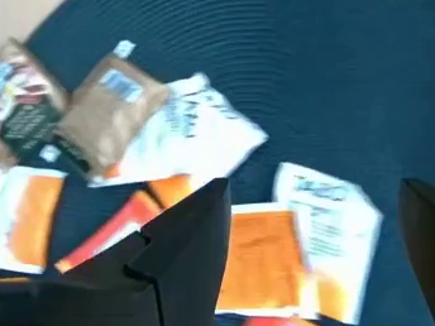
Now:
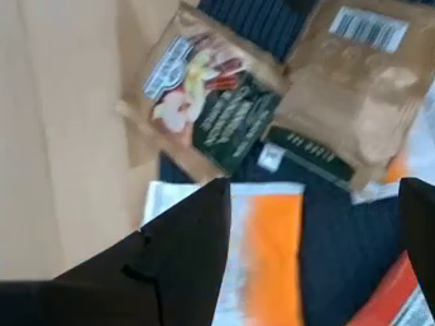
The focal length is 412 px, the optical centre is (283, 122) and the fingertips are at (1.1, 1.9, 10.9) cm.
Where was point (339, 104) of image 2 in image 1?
[94, 127]
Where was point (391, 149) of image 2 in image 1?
[113, 159]
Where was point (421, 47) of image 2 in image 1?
[144, 103]
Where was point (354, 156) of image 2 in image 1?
[94, 159]
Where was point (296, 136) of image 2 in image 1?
[65, 142]
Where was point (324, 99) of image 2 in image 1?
[87, 122]
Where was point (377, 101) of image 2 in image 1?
[114, 129]
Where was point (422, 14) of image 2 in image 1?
[151, 84]
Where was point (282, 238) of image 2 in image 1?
[44, 204]
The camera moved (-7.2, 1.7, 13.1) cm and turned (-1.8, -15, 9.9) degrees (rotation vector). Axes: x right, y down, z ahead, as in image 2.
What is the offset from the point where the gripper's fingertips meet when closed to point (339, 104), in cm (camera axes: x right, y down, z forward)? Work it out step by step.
Match in image 1: (94, 127)
Lens distortion: small
With the camera's turn undone = (94, 127) rotated by (1.8, 15, -9.9) degrees = (215, 135)
Shift in x = 215 − 339 = -124 px
Pixels from centre = 215 − 283 = -68 px
Depth = (focal length × move right − pixels from centre × move ahead) / shift = (412 × (-7.2) − (-68) × 13.1) / (-124) = (-2966.4 − (-890.8)) / (-124) = -2075.6 / (-124) = 16.7 cm
Right of the camera = (x − centre x) × depth / focal length = (339 − 283) × 16.7 / 412 = 2.3 cm
Down from the camera = (y − centre y) × depth / focal length = (104 − 122) × 16.7 / 412 = -0.7 cm
From the fingertips = (right, down, depth) − fingertips = (2.3, -0.7, 16.7) − (1.1, 1.9, 10.9) = (1.2, -2.6, 5.8) cm
Is that point where the fingertips would close? no
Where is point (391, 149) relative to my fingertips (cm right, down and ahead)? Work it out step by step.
Match in image 1: (113, 159)
Lens distortion: small
With the camera's turn undone = (113, 159) rotated by (1.8, 15, -9.9) degrees = (236, 162)
Shift in x = 236 − 391 = -155 px
Pixels from centre = 236 − 283 = -47 px
Depth = (focal length × move right − pixels from centre × move ahead) / shift = (412 × (-7.2) − (-47) × 13.1) / (-155) = (-2966.4 − (-615.7)) / (-155) = -2350.7 / (-155) = 15.2 cm
Right of the camera = (x − centre x) × depth / focal length = (391 − 283) × 15.2 / 412 = 4.0 cm
Down from the camera = (y − centre y) × depth / focal length = (149 − 122) × 15.2 / 412 = 1.0 cm
From the fingertips = (right, down, depth) − fingertips = (4.0, 1.0, 15.2) − (1.1, 1.9, 10.9) = (2.9, -0.9, 4.3) cm
Is that point where the fingertips would close? no
